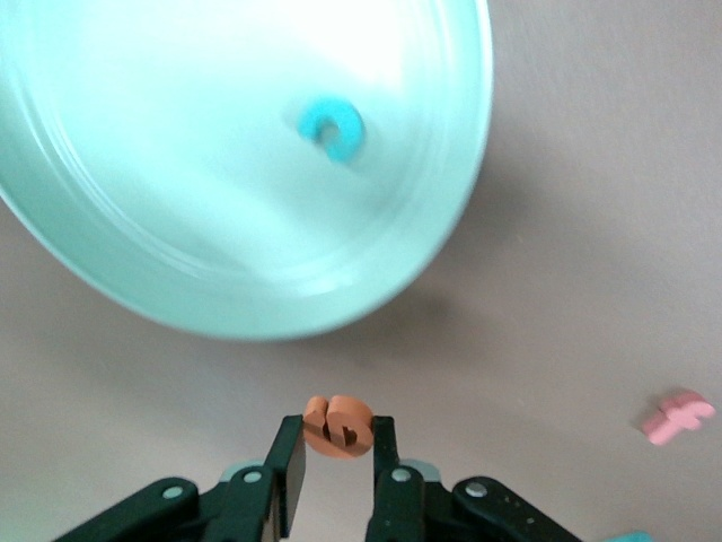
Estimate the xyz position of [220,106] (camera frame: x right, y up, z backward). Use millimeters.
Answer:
(-56, 66, -170)

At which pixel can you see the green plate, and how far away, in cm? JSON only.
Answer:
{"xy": [170, 283], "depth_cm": 19.8}

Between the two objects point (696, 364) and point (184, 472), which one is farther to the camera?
point (184, 472)

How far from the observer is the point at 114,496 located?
29.6 centimetres

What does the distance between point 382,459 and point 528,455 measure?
15.1cm

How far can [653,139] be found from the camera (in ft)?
0.547

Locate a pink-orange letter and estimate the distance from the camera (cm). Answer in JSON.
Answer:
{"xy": [677, 417], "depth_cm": 21.4}

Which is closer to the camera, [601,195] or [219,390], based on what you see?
[601,195]

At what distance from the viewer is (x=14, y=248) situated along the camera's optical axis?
0.217m

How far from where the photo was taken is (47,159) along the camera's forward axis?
0.179m

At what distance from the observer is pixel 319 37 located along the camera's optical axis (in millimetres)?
155

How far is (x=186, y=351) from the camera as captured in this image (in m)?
0.235

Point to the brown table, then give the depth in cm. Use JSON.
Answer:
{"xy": [587, 226], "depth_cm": 18.4}

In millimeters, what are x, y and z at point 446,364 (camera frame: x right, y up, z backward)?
(42, -45, -222)

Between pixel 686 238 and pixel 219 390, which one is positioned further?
pixel 219 390

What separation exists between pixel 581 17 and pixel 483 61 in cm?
4.7

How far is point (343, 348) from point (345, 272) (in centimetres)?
5.4

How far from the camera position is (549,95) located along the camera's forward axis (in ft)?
0.537

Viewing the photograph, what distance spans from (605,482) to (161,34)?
309mm

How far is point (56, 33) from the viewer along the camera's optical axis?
161mm
